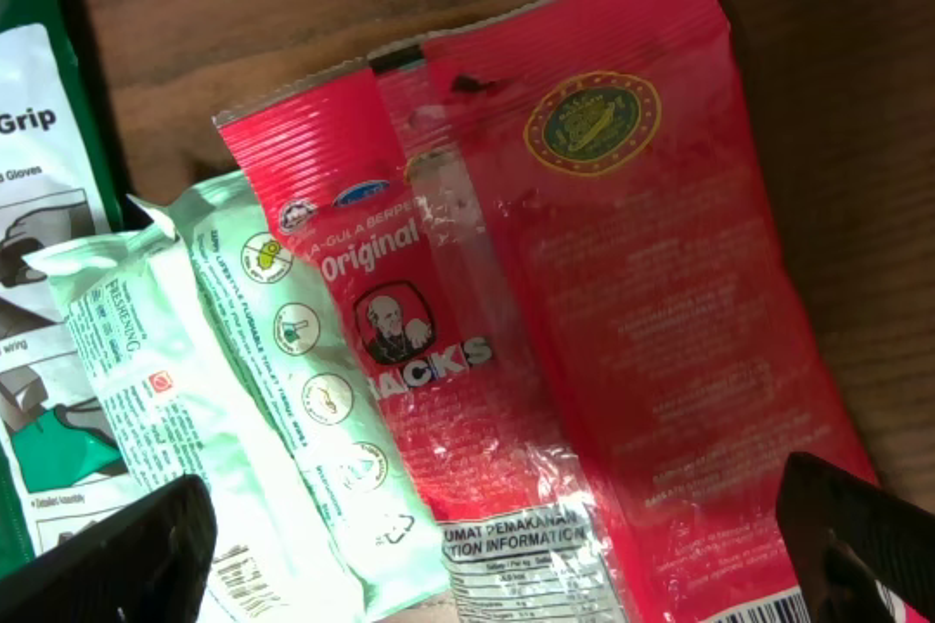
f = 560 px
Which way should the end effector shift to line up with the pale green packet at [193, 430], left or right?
left
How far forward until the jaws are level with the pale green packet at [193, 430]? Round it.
5 cm
